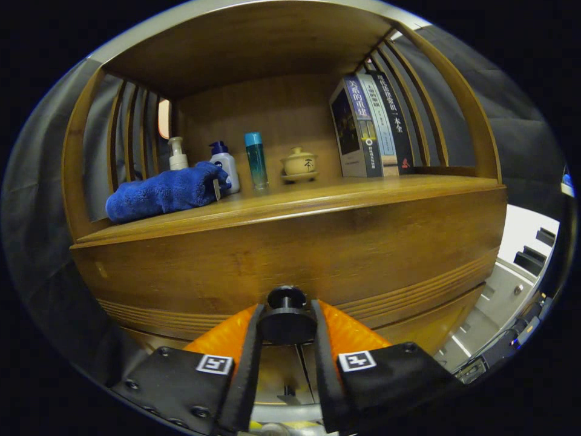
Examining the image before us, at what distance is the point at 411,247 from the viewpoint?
0.467 feet

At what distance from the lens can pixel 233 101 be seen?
0.431m

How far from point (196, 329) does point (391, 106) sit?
488mm

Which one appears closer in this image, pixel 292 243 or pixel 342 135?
pixel 292 243

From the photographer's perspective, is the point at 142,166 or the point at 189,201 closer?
the point at 189,201

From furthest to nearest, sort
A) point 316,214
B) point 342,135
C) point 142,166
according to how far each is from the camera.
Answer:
1. point 342,135
2. point 142,166
3. point 316,214

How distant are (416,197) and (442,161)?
0.198 m

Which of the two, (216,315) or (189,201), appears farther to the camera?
(189,201)

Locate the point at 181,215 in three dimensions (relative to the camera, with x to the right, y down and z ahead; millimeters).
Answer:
(-102, -3, 166)

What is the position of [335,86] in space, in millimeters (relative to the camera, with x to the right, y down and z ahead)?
(127, -423, 428)

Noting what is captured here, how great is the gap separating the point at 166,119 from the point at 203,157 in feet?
0.585

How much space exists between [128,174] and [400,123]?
0.517m

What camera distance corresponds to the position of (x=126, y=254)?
142 millimetres

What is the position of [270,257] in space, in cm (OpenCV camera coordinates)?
(-1.5, 3.2, 14.0)

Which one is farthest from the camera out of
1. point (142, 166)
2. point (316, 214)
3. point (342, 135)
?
point (342, 135)

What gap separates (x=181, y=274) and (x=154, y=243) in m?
0.038

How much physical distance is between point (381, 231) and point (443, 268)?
9.4 cm

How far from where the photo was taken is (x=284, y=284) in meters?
0.142

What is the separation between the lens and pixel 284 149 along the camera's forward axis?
1.528ft

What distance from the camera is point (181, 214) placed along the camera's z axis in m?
0.179

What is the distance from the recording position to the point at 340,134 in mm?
417

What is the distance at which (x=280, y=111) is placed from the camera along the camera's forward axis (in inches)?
17.46

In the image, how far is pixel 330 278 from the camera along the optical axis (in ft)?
0.471
